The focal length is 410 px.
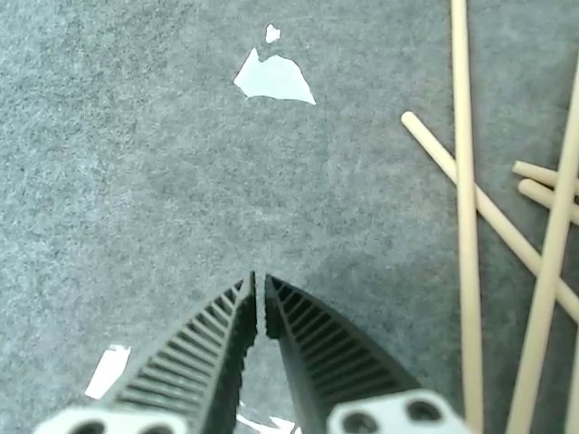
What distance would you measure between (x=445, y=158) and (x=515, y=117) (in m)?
0.03

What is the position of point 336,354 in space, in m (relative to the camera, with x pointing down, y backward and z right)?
(0.032, -0.095, 0.012)

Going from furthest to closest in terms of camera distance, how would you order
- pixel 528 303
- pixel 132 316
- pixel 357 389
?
pixel 132 316 → pixel 528 303 → pixel 357 389

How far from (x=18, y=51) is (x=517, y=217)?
22.1 centimetres

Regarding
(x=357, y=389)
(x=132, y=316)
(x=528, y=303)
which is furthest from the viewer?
(x=132, y=316)

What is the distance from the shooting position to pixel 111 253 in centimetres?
16.0

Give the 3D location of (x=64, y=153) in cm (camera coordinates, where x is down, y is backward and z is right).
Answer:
(-2.8, -17.3, -9.4)

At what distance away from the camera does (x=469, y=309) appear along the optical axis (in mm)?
130

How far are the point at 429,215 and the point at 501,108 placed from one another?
0.05 metres

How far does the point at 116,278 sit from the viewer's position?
15.8 cm

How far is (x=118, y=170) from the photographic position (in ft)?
0.55

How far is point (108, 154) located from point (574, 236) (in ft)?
0.57

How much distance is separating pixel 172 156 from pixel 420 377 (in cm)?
12.1

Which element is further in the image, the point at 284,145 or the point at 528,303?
the point at 284,145

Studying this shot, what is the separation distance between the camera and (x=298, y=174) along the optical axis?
0.15 metres

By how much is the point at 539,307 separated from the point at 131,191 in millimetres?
151

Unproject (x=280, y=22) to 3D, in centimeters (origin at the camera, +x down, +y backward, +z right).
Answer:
(-7.9, -16.6, -0.3)

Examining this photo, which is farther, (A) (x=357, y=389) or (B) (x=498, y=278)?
(B) (x=498, y=278)

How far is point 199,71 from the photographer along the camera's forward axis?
0.17 meters

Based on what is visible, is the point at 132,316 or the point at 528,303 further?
the point at 132,316

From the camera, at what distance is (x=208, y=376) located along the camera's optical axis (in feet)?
0.29

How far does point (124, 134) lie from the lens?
0.557 feet

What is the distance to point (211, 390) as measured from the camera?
0.09 m
